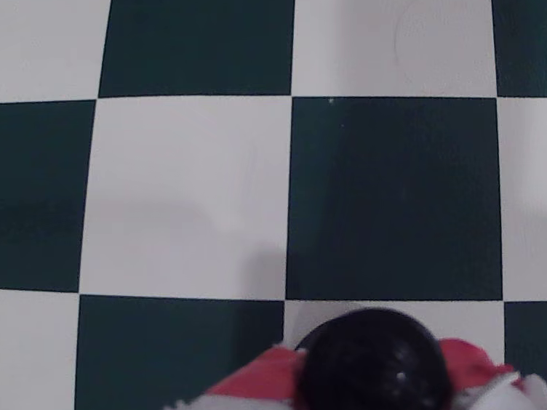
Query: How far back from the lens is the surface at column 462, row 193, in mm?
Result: 151 mm
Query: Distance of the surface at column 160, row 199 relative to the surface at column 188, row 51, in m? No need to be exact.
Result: 0.03 m
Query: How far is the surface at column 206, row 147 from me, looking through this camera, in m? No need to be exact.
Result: 0.16 m
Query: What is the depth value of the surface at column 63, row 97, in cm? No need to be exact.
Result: 16 cm
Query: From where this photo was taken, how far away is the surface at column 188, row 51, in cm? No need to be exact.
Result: 16 cm
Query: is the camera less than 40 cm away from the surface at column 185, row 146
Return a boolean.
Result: true
